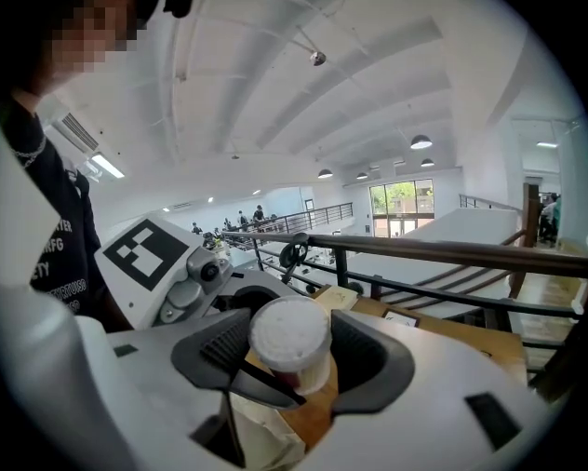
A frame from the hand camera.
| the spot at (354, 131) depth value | 3.80 metres |
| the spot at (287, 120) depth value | 3.17 metres |
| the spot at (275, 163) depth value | 5.01 metres |
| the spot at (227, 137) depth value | 3.23 metres |
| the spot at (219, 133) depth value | 2.99 metres |
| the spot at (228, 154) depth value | 4.15 metres |
